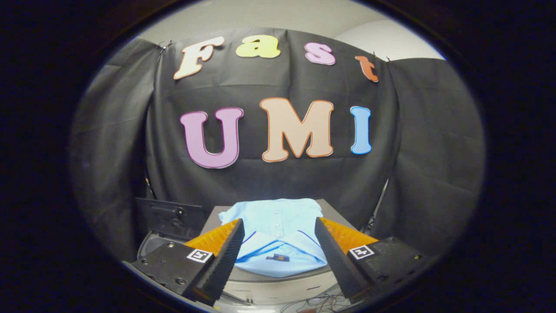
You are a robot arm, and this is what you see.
Query: Depth order question: does point (193, 232) come after point (210, 155) going away from the camera?
Result: nope
Query: Find the distance between point (392, 203) and the camera. In inches, please. No need to be exact.
Result: about 29 inches
Query: Depth of point (323, 191) from the viewer in inches? No need to be exact.
Result: about 26 inches
Query: Is point (371, 188) nearer to the camera than point (190, 173), or the other way round?
Result: point (190, 173)
Query: Please give distance of point (323, 191) from point (392, 203). In inches, please. No need to be exact.
Result: about 25 inches
Query: Give the depth of point (171, 139) relative to the camera. In inches, please. No need to be exact.
Result: about 20 inches
Query: Q: distance between point (193, 232) and point (210, 155) in inches? No need to be exact.
Result: about 15 inches
Query: Q: distance between point (190, 173) and point (371, 188) in inches? No need to be exact.
Result: about 38 inches
